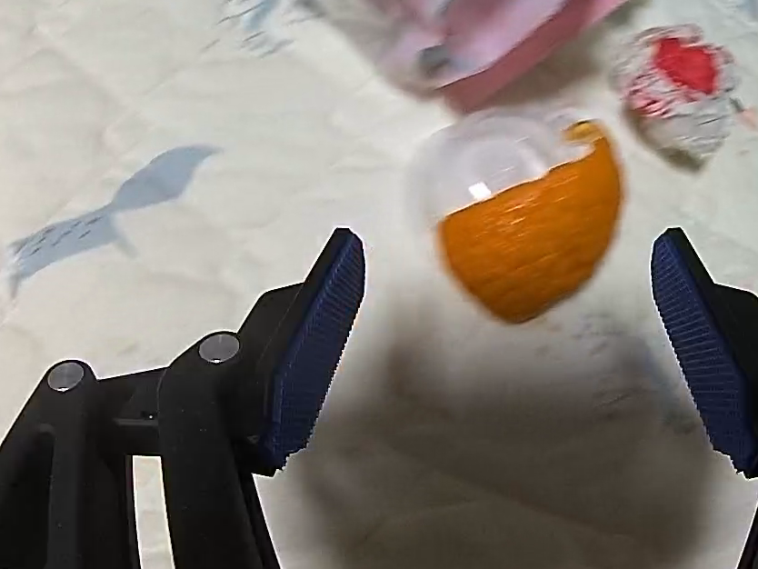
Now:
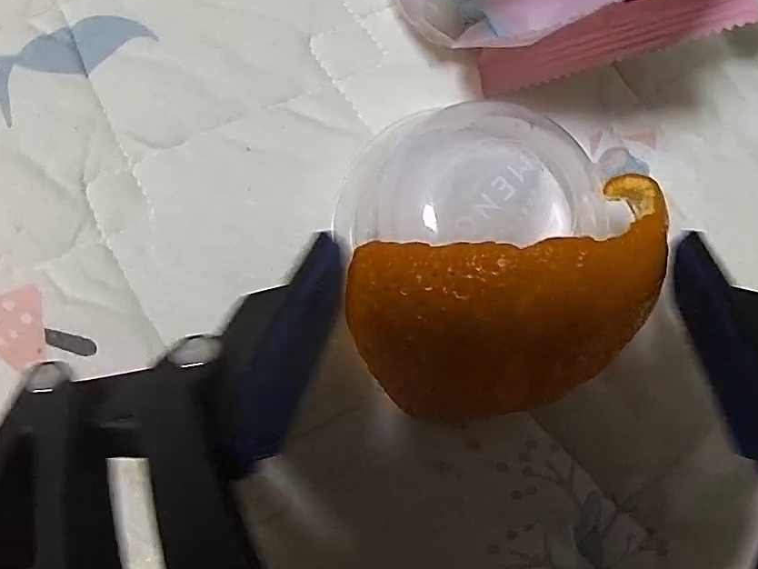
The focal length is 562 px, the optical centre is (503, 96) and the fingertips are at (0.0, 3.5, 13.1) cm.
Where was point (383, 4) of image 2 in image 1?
[370, 75]
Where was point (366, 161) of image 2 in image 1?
[412, 179]
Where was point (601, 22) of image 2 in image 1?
[527, 40]
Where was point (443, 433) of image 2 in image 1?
[530, 326]
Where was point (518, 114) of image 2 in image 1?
[494, 113]
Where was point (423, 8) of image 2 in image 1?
[412, 68]
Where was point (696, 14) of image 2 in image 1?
[582, 13]
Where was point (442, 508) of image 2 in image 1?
[554, 377]
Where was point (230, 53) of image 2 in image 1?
[281, 143]
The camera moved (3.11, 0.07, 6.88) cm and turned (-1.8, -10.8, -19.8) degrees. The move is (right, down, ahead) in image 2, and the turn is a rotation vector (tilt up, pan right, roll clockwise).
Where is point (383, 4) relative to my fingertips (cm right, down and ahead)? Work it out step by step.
Match in image 1: (370, 75)
Lens distortion: small
With the camera's turn undone = (370, 75) rotated by (1.8, 10.8, 19.8) degrees = (494, 33)
Parallax in x = 494 − 383 = 111 px
Pixels from centre = 494 − 503 = -9 px
Depth = (focal length × move right − pixels from centre × move ahead) ÷ parallax = (562 × 3.11 − (-9) × 6.88) ÷ 111 = (1747.82 − (-61.92)) ÷ 111 = 1809.74 ÷ 111 = 16.3 cm
Right of the camera = (x − centre x) × depth ÷ focal length = (383 − 503) × 16.3 ÷ 562 = -3.5 cm
Down from the camera = (y − centre y) × depth ÷ focal length = (4 − 96) × 16.3 ÷ 562 = -2.7 cm
From the fingertips = (right, down, depth) − fingertips = (-3.5, -2.7, 16.3) − (0.0, 3.5, 13.1) = (-3.5, -6.2, 3.2) cm
If I closed now, would that point be between the fingertips? no
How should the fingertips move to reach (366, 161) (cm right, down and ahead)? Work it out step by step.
Match in image 1: (412, 179)
Lens distortion: small
With the camera's turn undone = (412, 179) rotated by (1.8, 10.8, 19.8) degrees = (498, 143)
Parallax in x = 498 − 366 = 132 px
Pixels from centre = 498 − 503 = -5 px
Depth = (focal length × move right − pixels from centre × move ahead) ÷ parallax = (562 × 3.11 − (-5) × 6.88) ÷ 132 = (1747.82 − (-34.4)) ÷ 132 = 1782.22 ÷ 132 = 13.5 cm
Right of the camera = (x − centre x) × depth ÷ focal length = (366 − 503) × 13.5 ÷ 562 = -3.3 cm
Down from the camera = (y − centre y) × depth ÷ focal length = (161 − 96) × 13.5 ÷ 562 = 1.6 cm
From the fingertips = (right, down, depth) − fingertips = (-3.3, 1.6, 13.5) − (0.0, 3.5, 13.1) = (-3.3, -1.9, 0.4) cm
If I closed now, would that point be between the fingertips? maybe
